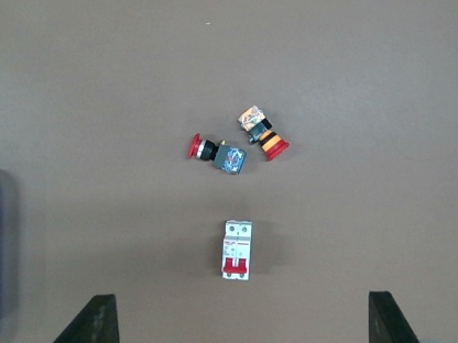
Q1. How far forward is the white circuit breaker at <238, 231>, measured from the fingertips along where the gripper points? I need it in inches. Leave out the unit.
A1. 16

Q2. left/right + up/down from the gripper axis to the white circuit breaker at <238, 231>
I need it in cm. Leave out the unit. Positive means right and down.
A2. (-3, 11)

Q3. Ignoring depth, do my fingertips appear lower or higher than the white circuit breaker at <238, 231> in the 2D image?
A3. lower

